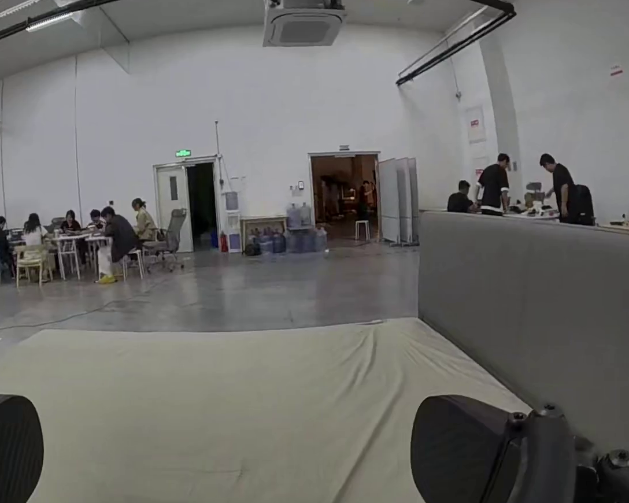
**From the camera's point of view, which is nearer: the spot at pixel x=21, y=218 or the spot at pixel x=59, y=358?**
spot at pixel x=59, y=358

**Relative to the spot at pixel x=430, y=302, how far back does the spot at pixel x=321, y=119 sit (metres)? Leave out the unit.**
5.81

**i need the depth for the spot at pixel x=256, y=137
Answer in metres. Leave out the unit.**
7.04

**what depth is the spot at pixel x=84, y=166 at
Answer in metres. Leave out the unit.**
6.24

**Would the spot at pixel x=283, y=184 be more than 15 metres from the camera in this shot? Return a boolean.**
False

